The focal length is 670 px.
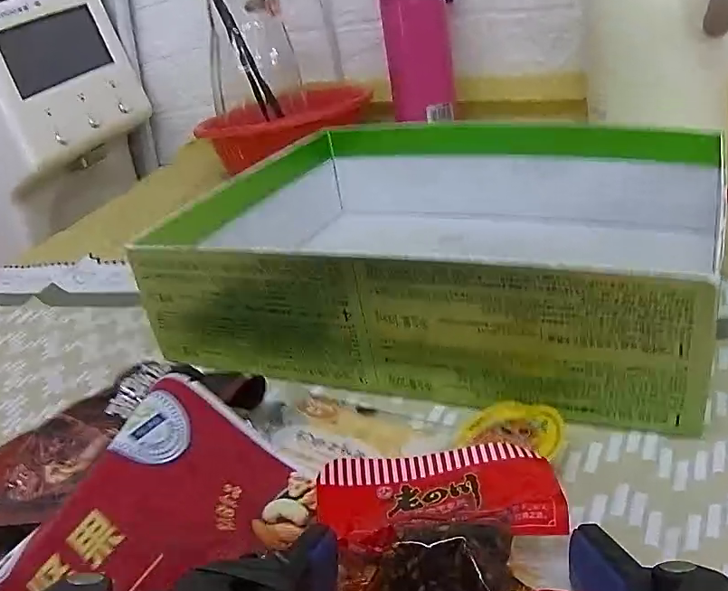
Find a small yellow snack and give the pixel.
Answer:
[512, 426]

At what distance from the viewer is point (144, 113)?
33.17 inches

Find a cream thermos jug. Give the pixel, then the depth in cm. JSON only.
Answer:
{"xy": [661, 11], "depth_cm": 47.9}

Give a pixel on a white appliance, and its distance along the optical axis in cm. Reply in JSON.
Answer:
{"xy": [1, 83], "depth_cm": 66.6}

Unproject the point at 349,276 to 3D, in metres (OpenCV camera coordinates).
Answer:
(-0.006, -0.008, 0.272)

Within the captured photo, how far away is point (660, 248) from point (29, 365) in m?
0.403

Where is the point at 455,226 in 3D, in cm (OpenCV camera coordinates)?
(6.2, -4.8, 46.0)

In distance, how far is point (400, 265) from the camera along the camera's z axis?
0.258m

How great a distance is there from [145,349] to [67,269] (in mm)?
213

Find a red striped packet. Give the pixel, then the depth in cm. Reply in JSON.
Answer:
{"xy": [453, 571], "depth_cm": 13.1}

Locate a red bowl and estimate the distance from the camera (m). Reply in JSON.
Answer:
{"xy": [281, 124], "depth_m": 0.606}

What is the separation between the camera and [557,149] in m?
0.416

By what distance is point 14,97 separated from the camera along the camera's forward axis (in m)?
0.680

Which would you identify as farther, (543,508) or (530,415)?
(530,415)

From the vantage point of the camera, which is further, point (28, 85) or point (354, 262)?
point (28, 85)

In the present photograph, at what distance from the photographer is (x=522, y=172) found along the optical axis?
17.08 inches

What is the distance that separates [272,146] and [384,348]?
15.46 inches

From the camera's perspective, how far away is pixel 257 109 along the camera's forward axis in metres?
0.681

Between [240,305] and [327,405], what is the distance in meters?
0.071

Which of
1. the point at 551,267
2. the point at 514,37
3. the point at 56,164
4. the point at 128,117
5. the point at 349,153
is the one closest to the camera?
the point at 551,267

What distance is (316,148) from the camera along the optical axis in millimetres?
483

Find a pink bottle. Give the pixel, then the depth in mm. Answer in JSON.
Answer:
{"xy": [417, 38], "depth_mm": 614}

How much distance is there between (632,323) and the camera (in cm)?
22.2
